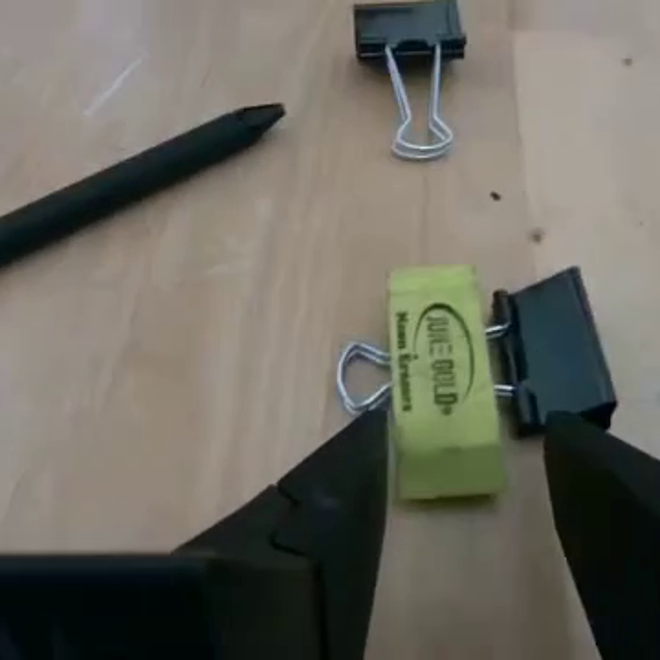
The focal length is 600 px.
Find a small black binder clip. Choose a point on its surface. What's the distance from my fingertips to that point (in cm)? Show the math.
Where the fingertips would meet: at (465, 434), depth ≈ 10.9 cm
Small black binder clip: at (558, 382), depth ≈ 11.6 cm
Forward = object depth - fingertip depth = 11.6 - 10.9 = 0.7 cm
Right of the fingertips ≈ 1.9 cm
Down from the fingertips ≈ -0.9 cm
Distance = sqrt(forward^2 + right^2 + down^2) = sqrt(0.7^2 + 1.9^2 + (-0.9)^2) = 2.2 cm
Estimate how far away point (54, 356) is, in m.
0.130
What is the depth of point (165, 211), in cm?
15.3
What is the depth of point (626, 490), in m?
0.074
